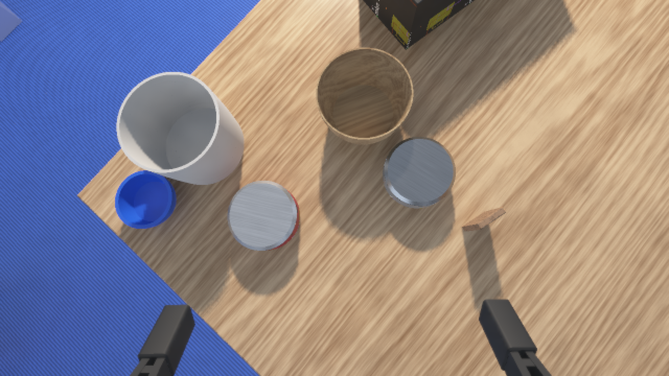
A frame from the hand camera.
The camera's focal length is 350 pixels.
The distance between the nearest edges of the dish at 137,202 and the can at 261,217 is 0.07 meters.
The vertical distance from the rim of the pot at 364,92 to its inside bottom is 0.06 meters.
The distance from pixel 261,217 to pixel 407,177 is 0.18 meters.
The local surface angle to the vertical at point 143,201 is 90°.
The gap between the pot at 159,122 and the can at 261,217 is 0.03 meters.
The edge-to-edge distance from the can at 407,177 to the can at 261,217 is 0.11 meters.
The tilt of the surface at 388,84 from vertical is 19°.
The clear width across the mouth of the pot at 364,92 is 0.11 meters.
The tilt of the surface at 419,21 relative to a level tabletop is 90°.
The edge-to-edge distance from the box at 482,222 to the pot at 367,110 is 0.14 meters.
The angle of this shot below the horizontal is 80°.
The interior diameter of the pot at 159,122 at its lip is 0.11 meters.
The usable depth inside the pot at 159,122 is 0.09 meters.
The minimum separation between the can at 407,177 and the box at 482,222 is 0.04 meters.
